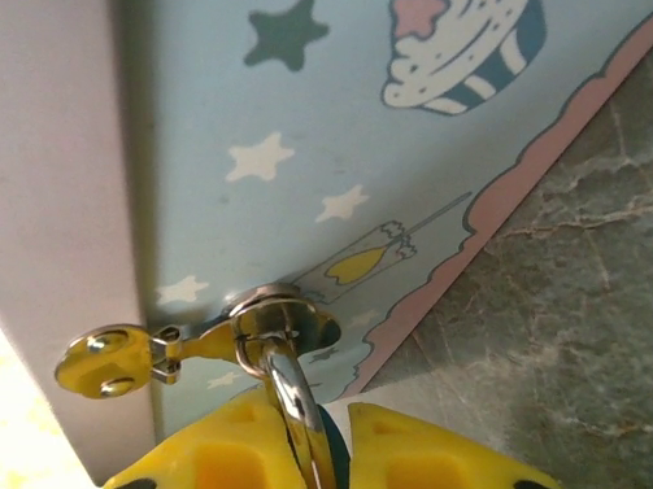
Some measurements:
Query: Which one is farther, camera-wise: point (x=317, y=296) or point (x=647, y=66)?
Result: point (x=317, y=296)
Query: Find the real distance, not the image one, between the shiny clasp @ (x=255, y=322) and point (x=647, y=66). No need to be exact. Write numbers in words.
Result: six centimetres
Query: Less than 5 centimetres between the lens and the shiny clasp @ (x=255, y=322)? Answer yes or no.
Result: no
